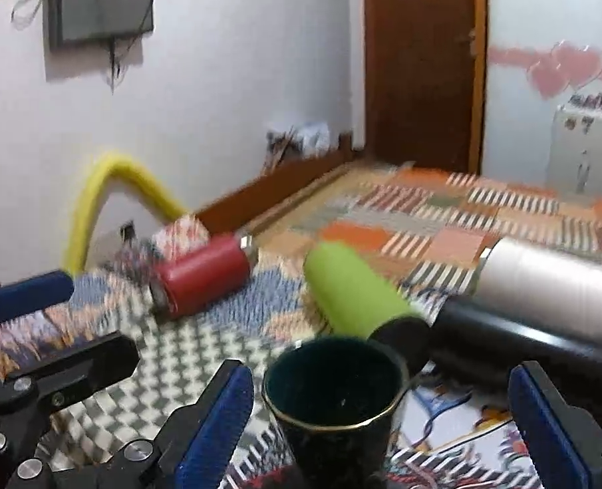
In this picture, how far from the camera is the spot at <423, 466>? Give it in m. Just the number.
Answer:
0.226
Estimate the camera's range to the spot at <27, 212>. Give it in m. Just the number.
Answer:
1.077
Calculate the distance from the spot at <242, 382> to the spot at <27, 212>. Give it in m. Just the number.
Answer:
1.291
